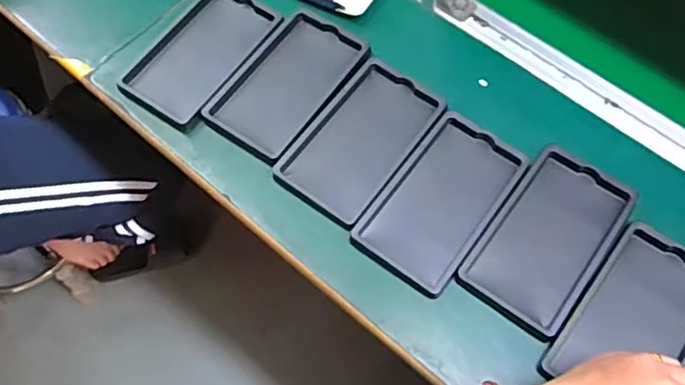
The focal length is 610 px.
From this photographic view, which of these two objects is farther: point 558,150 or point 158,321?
point 158,321

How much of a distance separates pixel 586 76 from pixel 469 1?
146mm

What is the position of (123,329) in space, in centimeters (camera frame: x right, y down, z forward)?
(-44.0, 27.5, 124.5)

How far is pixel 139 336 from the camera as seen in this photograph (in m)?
1.249

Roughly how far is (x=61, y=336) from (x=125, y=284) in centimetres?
15.1

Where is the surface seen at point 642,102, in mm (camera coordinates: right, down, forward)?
(296, -89, 595)

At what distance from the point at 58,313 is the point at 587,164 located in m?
1.055

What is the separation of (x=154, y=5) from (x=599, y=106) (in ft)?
1.558

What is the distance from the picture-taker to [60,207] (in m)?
0.862

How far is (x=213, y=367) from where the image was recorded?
4.091ft

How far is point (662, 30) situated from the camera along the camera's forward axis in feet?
2.172

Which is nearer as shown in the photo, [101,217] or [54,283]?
[101,217]

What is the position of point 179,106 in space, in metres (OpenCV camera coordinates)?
(-0.155, -0.082, 0.591)

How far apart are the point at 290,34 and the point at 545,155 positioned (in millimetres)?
282

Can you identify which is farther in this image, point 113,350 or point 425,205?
point 113,350

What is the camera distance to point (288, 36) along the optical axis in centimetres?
63.2

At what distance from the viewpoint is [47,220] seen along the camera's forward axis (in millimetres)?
886

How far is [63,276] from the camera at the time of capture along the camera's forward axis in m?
1.207

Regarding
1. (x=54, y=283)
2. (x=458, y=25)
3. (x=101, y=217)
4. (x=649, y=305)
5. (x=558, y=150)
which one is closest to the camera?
(x=649, y=305)

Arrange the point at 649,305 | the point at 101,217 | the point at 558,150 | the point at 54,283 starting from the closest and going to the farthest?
1. the point at 649,305
2. the point at 558,150
3. the point at 101,217
4. the point at 54,283

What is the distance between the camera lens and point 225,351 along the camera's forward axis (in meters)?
1.246

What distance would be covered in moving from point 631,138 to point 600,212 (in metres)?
0.089

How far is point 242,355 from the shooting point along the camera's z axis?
1242mm
